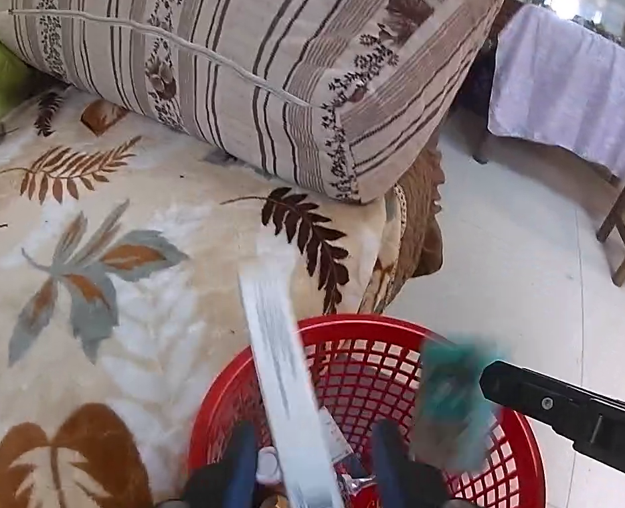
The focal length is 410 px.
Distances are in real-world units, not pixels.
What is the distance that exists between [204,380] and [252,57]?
262mm

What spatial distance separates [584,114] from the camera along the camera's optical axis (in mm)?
1358

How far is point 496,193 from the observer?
1478 mm

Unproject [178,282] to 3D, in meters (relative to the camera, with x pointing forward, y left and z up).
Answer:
(0.286, 0.097, -0.019)

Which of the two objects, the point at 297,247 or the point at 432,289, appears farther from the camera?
the point at 432,289

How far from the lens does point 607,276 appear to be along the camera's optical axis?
1206 millimetres

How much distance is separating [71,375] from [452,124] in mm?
2154

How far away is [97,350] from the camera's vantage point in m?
0.231

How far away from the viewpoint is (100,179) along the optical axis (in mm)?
391

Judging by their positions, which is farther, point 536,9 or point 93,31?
point 536,9

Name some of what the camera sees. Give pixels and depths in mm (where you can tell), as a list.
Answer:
- striped cushion (252, 14): 309 mm
- long white wrapper (299, 449)
- leaf-print blanket (51, 295): 259 mm
- red mesh basket (493, 469)
- blurred teal packet (453, 409)

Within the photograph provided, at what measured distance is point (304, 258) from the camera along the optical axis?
338mm

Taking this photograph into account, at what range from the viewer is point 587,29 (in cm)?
117.6

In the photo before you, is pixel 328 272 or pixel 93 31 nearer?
pixel 328 272

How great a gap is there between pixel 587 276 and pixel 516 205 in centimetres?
39.2

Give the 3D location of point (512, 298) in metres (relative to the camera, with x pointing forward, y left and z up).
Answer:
(1.016, -0.541, -0.105)

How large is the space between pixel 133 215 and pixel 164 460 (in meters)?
0.222

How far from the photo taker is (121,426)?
0.200 m
